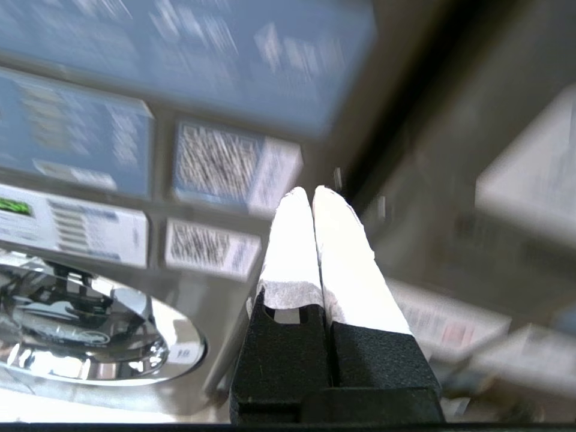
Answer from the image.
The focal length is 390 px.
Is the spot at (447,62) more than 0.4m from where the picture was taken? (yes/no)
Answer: No
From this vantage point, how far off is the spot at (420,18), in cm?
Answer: 23.2cm
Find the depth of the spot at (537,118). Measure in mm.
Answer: 239mm
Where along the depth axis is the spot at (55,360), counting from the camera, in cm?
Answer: 74.8cm
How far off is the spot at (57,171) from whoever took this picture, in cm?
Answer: 32.6cm
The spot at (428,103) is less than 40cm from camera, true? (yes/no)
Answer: Yes
